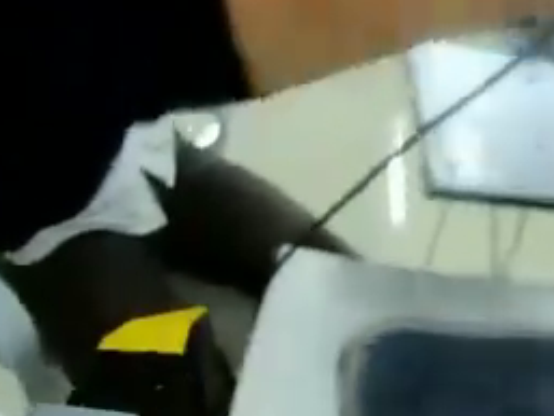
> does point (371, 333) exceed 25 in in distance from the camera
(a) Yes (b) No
b
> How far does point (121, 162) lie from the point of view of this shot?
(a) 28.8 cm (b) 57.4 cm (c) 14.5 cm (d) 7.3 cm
b
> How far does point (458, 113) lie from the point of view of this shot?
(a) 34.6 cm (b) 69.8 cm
a
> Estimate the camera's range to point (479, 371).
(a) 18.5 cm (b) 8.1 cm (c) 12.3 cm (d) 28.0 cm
d
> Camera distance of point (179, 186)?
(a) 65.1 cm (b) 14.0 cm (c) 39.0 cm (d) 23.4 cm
a
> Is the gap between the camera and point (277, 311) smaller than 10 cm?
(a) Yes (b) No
b
